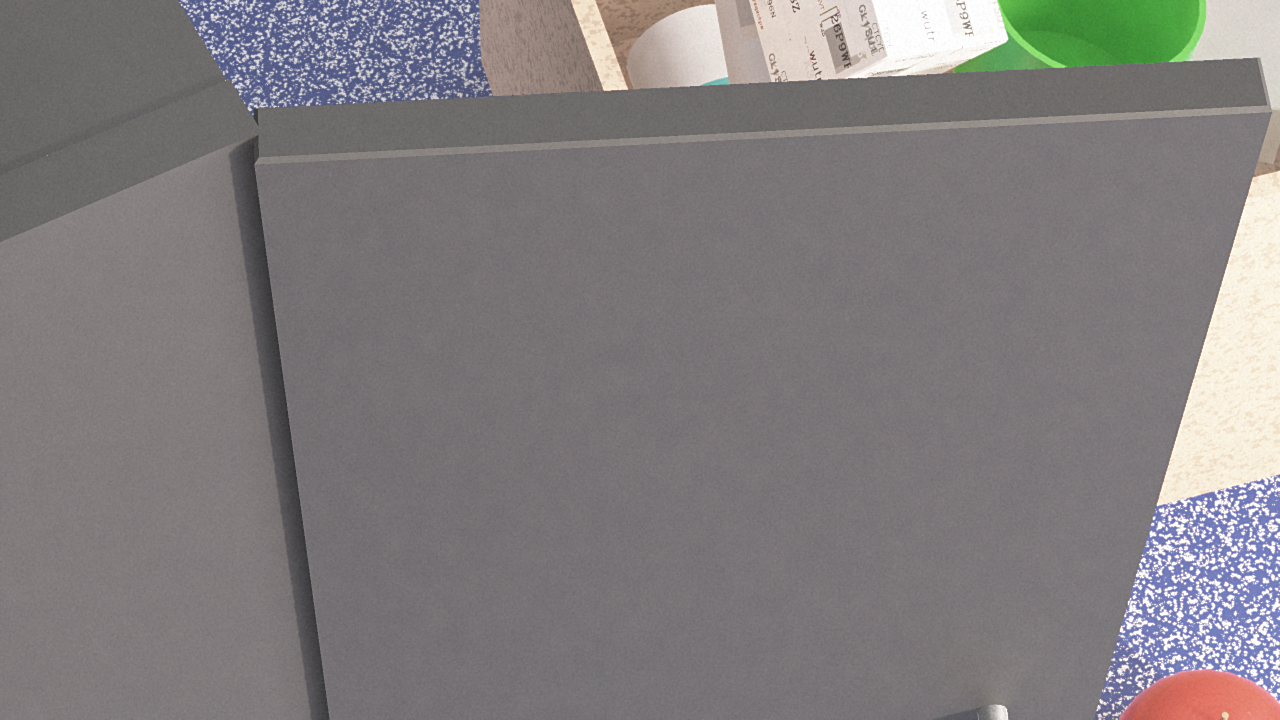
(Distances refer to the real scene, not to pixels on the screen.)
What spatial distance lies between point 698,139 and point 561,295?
0.060 metres

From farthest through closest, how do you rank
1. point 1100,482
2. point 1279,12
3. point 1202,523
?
point 1279,12 → point 1202,523 → point 1100,482

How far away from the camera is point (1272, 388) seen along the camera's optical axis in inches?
52.75

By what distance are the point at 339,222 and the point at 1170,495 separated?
759 mm

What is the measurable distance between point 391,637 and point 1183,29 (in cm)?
65.7

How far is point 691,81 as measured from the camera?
4.709ft

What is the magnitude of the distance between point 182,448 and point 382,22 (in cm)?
79.0

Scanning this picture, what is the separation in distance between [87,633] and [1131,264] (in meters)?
0.261

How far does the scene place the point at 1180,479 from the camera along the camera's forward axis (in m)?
1.383

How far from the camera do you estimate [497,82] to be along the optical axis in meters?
1.482

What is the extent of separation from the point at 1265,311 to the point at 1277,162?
21.9 cm

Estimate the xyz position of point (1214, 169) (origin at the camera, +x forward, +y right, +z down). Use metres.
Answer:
(0.701, 0.120, -0.040)

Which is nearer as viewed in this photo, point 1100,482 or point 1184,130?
point 1184,130

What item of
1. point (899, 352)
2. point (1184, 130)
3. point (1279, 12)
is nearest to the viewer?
point (1184, 130)

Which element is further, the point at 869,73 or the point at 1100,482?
the point at 869,73

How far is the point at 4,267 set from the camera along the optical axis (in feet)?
2.192

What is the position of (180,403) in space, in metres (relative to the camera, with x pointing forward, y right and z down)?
(0.740, -0.101, 0.010)

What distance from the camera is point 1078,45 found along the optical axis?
4.800ft

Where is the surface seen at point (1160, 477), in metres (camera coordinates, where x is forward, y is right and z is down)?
(0.809, 0.125, 0.028)

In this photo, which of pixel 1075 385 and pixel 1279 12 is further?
pixel 1279 12

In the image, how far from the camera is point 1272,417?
4.465 ft

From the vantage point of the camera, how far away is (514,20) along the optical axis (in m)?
1.395

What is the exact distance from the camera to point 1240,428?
1.361 metres
